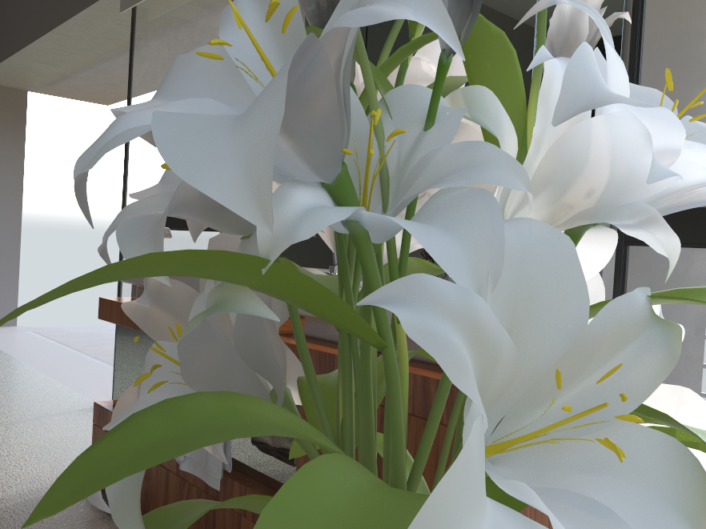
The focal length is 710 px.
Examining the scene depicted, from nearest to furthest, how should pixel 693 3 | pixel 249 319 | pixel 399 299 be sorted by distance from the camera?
pixel 399 299 < pixel 249 319 < pixel 693 3

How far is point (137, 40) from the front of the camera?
940 centimetres

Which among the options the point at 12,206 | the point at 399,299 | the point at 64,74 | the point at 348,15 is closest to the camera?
the point at 348,15

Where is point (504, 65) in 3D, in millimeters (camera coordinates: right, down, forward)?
(97, -128, 453)

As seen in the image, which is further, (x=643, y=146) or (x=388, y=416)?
(x=388, y=416)

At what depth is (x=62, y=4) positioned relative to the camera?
4716mm

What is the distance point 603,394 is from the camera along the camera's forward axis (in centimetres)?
35

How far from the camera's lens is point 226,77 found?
0.39 metres

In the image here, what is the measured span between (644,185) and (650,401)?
0.20 m

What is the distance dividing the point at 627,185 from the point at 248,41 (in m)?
0.22

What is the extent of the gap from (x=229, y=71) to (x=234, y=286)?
12 cm

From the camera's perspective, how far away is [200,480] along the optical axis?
6.75ft

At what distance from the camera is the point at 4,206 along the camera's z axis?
6982 millimetres

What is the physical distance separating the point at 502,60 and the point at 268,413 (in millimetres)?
264

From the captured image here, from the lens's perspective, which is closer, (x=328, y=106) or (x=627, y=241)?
(x=328, y=106)

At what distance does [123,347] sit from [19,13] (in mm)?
4028

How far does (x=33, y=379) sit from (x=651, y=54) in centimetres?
514

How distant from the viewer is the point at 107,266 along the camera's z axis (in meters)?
0.29

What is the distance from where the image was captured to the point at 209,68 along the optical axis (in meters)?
0.40

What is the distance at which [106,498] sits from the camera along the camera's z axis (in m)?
2.56

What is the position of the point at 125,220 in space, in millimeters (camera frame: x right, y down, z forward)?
(-129, -25, 406)

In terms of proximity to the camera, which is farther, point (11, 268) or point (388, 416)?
point (11, 268)

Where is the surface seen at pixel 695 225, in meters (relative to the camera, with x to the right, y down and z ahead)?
(0.71, -0.08, 1.46)
